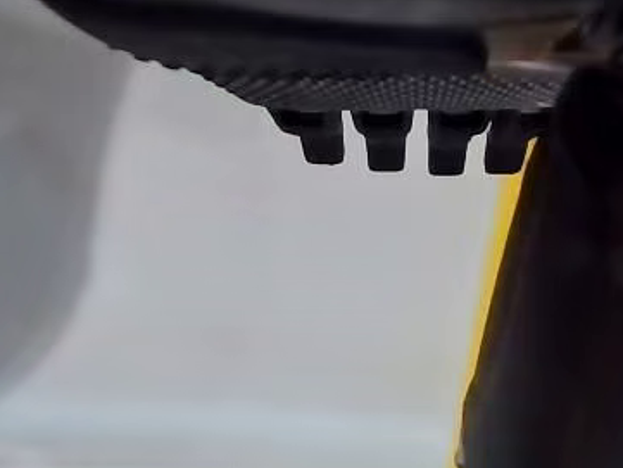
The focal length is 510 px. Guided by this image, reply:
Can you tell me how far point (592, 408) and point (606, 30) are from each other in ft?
0.134

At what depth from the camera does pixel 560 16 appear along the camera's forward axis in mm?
47

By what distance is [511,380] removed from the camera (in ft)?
0.203

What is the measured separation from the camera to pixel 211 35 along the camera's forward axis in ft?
0.196

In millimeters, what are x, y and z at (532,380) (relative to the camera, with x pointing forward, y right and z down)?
(59, 27, 18)

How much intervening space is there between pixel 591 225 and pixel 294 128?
0.270 ft

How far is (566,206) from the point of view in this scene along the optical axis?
54mm

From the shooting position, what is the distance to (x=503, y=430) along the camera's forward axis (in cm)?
6.4

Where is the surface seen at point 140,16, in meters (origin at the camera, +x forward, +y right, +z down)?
(0.058, -0.017, -0.023)

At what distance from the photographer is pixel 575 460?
0.056m

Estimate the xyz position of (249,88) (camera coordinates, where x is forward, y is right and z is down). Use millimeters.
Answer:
(81, -9, -22)

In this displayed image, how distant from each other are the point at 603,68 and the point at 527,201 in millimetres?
17

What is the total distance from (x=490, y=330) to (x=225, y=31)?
49 millimetres

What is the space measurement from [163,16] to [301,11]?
1.5cm

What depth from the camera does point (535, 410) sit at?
5.9 cm

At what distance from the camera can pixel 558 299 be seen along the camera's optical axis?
0.180ft

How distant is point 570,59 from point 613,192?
16 mm

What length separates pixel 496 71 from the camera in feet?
0.195
